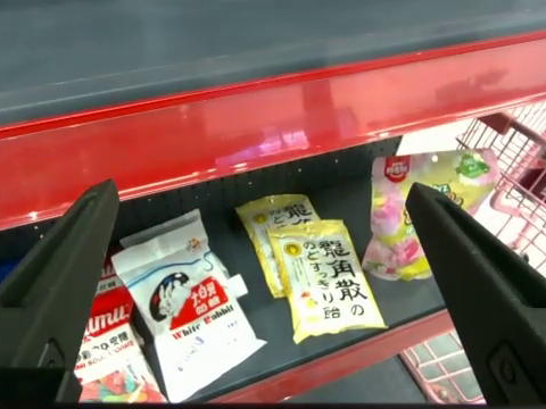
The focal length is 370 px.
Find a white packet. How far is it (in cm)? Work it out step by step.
Position in the image: (173, 277)
Edge pixels: (148, 241), (219, 376)
Span in pixels = √((219 - 148)² + (376 - 241)²) = 153 px
Real span ≈ 20.7 cm
Distance from the camera = focal length × real span / span in pixels = 370 × 20.7 / 153 = 50.1 cm
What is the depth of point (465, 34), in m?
0.187
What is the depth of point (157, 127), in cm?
15.4
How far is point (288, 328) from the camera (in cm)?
52.1
